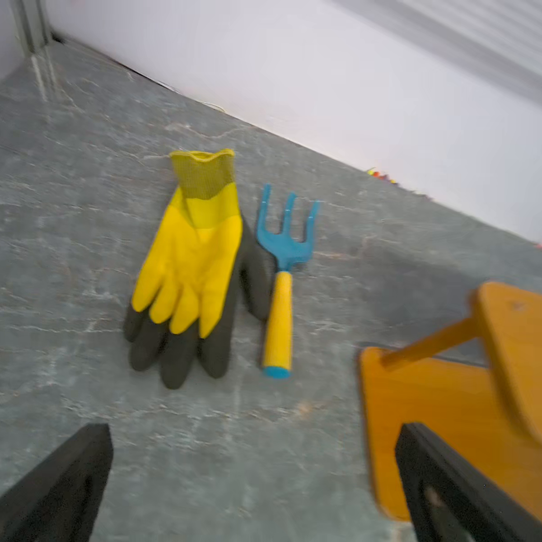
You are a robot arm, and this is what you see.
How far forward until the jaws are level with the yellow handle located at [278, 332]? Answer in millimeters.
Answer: About 163 millimeters
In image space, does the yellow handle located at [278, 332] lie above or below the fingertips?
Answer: Above
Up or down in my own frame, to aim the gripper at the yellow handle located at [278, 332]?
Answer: Down
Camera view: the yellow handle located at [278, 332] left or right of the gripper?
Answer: Right
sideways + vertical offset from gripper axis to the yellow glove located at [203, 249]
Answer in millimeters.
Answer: Left 43 millimeters; down 34 millimeters
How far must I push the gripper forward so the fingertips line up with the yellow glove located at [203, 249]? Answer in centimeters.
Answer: About 21.5 centimeters
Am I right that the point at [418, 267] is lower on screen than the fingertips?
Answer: No
